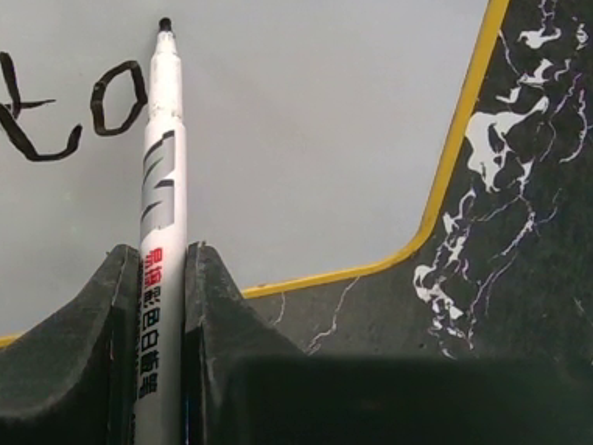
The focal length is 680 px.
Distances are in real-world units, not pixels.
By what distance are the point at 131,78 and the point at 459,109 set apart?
10.6cm

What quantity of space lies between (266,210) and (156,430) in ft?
0.454

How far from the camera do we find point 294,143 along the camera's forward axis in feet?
0.707

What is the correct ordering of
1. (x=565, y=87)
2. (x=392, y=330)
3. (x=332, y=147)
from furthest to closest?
(x=565, y=87), (x=392, y=330), (x=332, y=147)

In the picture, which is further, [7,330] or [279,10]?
[7,330]

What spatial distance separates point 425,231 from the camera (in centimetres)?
27.0

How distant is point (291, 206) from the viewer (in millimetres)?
238

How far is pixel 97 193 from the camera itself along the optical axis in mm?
209

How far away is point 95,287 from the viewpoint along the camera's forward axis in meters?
0.115

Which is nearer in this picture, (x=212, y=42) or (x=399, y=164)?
(x=212, y=42)

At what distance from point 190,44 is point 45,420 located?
13.6 cm

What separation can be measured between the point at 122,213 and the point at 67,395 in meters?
0.156

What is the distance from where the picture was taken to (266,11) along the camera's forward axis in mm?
173

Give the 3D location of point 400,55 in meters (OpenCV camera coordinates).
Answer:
(0.029, -0.048, 0.198)

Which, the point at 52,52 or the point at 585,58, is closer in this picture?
the point at 52,52

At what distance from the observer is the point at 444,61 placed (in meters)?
0.205

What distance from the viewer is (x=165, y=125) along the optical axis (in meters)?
0.152

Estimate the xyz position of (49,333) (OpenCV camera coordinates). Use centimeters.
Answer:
(-3.5, 1.6, 9.3)

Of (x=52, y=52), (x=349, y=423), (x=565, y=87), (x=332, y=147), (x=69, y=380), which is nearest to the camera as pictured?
(x=349, y=423)

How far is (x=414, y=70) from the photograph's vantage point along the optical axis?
205mm

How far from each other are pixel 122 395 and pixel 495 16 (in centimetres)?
15.4

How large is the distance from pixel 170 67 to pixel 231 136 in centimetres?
4.6

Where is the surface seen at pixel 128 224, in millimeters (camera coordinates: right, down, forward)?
(-57, 1, 224)
